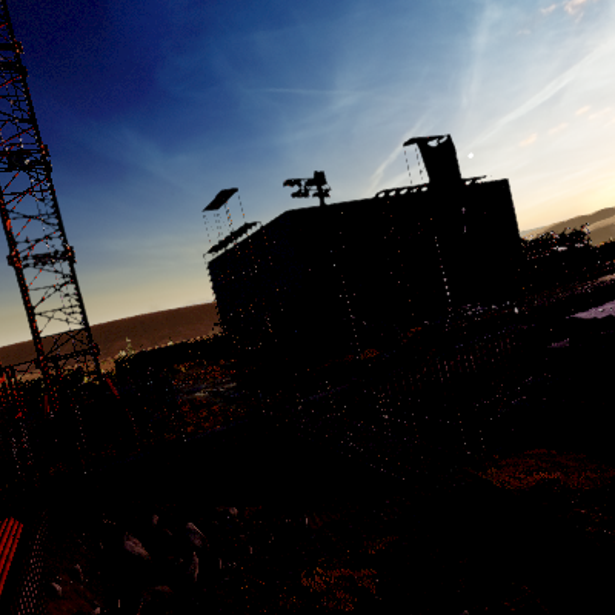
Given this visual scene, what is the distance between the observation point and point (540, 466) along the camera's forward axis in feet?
36.1

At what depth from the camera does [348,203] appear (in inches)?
1600

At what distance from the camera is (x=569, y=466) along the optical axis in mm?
10949

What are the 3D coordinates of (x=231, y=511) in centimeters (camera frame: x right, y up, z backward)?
(-310, -846, -2037)

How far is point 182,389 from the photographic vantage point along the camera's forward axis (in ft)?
127

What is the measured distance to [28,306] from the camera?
23848mm

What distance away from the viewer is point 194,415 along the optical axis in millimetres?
25585

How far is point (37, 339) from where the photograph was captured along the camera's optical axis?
2596 centimetres

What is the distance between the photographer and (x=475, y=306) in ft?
108

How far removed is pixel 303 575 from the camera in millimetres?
9364
